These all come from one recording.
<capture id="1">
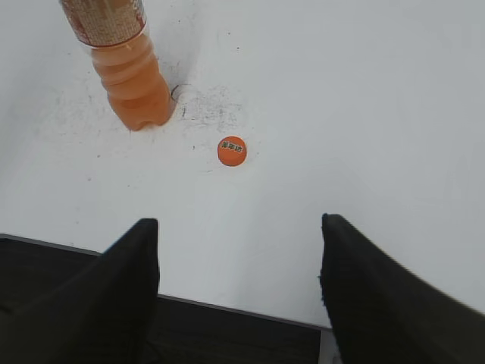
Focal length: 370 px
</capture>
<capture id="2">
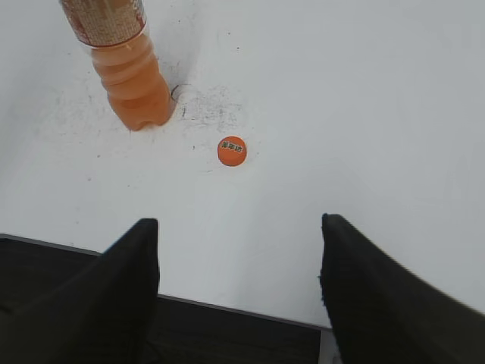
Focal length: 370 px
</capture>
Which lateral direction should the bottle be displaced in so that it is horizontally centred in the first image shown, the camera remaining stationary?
right
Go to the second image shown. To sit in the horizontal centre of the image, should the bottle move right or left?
right
